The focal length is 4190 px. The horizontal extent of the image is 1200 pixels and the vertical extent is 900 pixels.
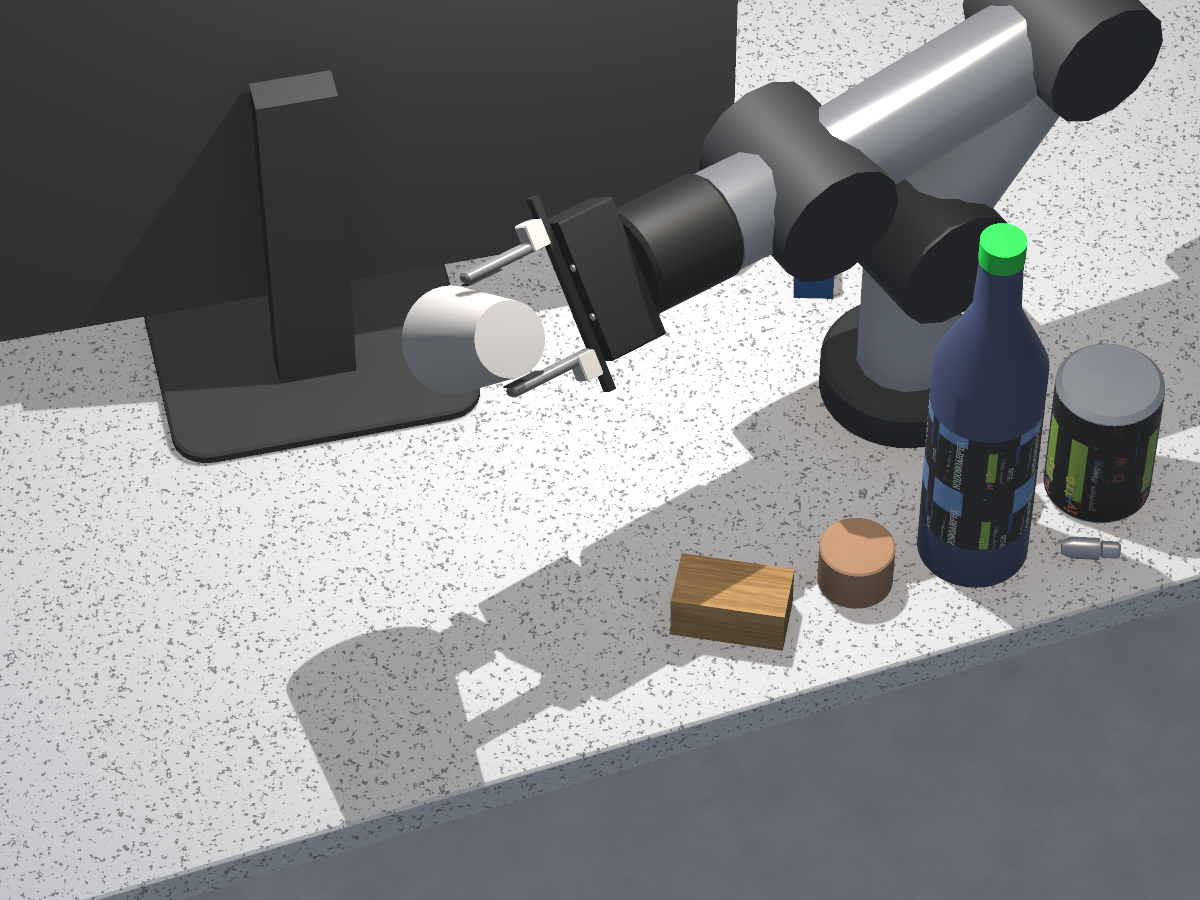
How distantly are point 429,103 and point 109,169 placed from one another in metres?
0.219

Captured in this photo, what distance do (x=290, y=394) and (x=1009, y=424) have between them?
21.07 inches

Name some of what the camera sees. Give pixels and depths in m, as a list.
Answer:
- can [1103, 433]: 2.806 m
- cup [470, 339]: 2.606 m

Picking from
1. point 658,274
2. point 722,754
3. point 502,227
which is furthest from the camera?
point 722,754

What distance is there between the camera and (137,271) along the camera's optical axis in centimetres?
287.4

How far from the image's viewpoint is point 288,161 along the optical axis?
9.159ft

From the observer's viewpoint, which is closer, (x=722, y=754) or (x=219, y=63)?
(x=219, y=63)

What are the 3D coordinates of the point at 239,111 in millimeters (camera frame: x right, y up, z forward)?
(-240, 225, 2784)

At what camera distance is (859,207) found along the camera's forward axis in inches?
107.22

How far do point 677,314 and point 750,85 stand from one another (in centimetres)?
24.3

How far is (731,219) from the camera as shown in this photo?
8.827 ft

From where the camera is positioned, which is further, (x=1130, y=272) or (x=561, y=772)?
(x=1130, y=272)

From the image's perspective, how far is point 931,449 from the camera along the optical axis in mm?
2773

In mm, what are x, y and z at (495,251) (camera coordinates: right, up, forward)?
(-73, 140, 2944)

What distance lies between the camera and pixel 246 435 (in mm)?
2922

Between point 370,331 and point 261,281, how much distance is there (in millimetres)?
109

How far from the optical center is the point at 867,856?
382.8cm

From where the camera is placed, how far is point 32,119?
9.006 ft
